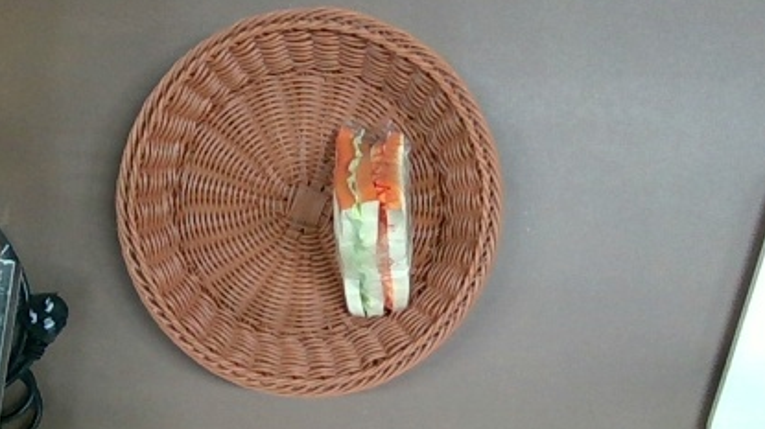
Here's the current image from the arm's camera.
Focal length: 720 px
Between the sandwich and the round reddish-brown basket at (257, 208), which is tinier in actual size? the sandwich
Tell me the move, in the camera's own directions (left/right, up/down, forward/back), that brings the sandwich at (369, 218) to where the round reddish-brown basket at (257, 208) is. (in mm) 82 millimetres left, then 19 millimetres up, then 95 millimetres forward
